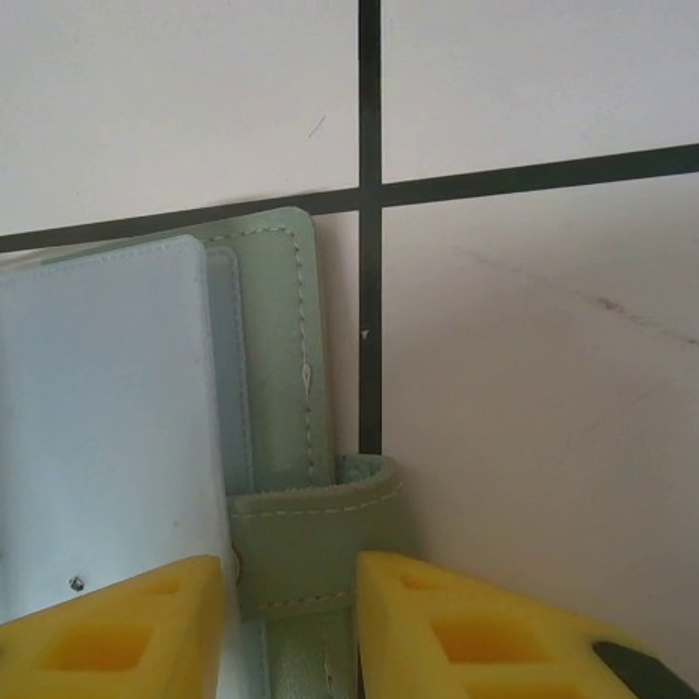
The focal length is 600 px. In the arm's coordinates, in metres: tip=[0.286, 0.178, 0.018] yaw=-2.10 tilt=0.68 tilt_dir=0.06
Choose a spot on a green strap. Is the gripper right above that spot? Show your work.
Green strap: at (308, 526)
Going straight down, the gripper lands at: (290, 586)
Gap right in the image ≈ 0.004 m
Gap up in the image ≈ 0.009 m
Image right, in the arm's axes = (cos(yaw), sin(yaw)) = (cos(-2.10), sin(-2.10)) = (-0.505, -0.863)
Image up, in the arm's axes = (-sin(yaw), cos(yaw)) = (0.863, -0.505)
Move = gap right * image right + gap up * image up = 0.004 * (-0.505, -0.863) + 0.009 * (0.863, -0.505) = (0.006, -0.008) m
Target = tip + move = (0.286, 0.178) + (0.006, -0.008) = (0.292, 0.170) m
Length of the move = sqrt(0.006^2 + (-0.008)^2) = 0.010 m
Lined up (within 0.02 m)? 0.010 < 0.02, so yes
